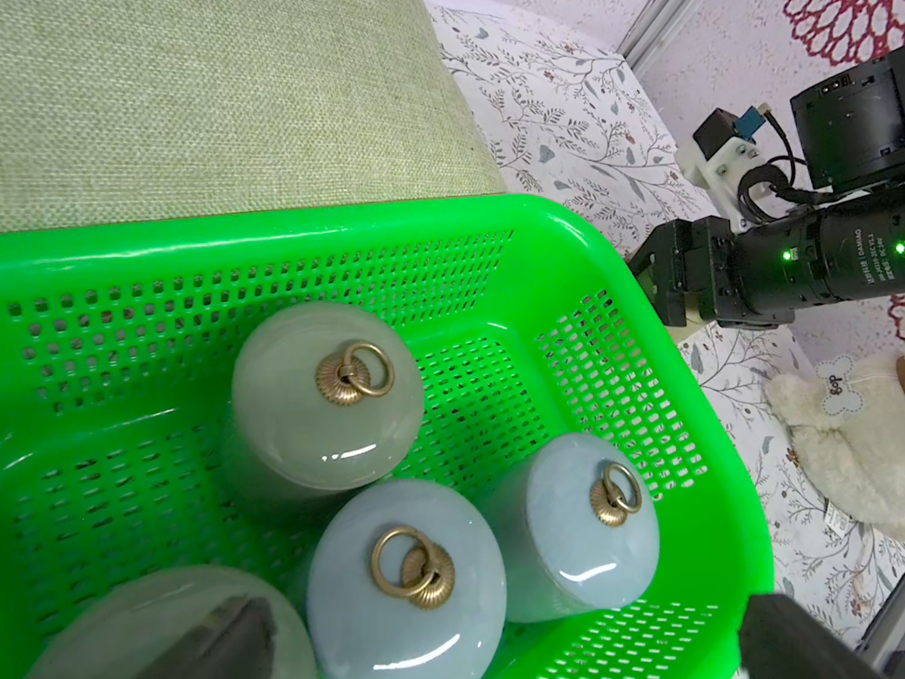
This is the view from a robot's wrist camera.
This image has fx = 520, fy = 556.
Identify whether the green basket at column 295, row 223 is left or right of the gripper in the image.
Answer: That's left.
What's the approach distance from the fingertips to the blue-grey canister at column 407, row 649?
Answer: Estimated 5.1 cm.
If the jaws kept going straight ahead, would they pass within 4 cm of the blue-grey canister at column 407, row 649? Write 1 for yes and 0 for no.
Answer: 0
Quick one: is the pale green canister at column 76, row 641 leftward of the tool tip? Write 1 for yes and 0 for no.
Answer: 1
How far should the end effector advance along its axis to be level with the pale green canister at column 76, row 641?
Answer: Looks like 3.0 cm.
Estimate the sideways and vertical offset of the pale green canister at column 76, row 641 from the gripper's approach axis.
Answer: Shift 12.3 cm to the left and 5.1 cm down.
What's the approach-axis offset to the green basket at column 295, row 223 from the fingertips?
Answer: That'd be 16.7 cm.
